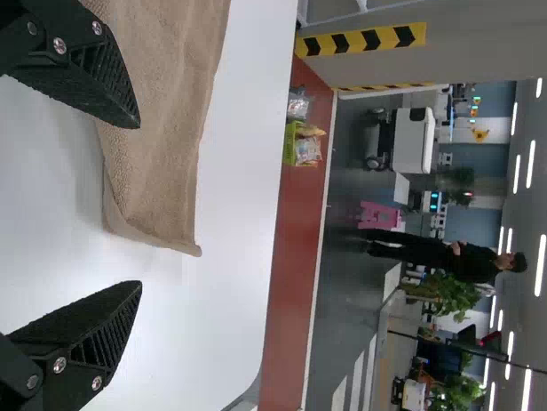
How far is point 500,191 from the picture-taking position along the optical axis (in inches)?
466.60

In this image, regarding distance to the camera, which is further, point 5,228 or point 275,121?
point 275,121

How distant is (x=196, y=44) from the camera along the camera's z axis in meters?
0.34

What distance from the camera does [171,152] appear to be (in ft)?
1.07

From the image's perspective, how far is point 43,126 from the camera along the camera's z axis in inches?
8.92

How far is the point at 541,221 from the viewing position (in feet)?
24.16

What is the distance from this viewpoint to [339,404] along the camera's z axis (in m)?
4.21

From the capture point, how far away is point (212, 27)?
35.2 centimetres

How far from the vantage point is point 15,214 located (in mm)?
217

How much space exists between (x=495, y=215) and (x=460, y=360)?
5.18 metres

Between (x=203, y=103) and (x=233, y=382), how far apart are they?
1.175 ft

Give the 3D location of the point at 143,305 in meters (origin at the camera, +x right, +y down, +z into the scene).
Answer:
(-0.118, 0.090, 0.316)

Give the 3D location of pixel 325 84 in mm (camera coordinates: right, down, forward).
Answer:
(419, -976, 2816)

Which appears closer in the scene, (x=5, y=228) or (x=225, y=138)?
(x=5, y=228)

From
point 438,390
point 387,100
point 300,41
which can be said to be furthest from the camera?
point 438,390

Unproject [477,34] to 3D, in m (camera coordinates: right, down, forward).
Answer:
(1.069, -0.901, 1.812)

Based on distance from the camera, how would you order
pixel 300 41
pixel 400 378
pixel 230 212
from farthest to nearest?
pixel 400 378 > pixel 300 41 > pixel 230 212

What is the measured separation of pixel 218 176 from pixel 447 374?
13463mm

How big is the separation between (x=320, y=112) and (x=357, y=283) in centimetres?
251.9

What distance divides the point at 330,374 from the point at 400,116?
9.703 feet

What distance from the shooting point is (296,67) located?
2332 millimetres

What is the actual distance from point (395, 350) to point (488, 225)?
24.581 feet

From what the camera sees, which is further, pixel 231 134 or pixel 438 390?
pixel 438 390
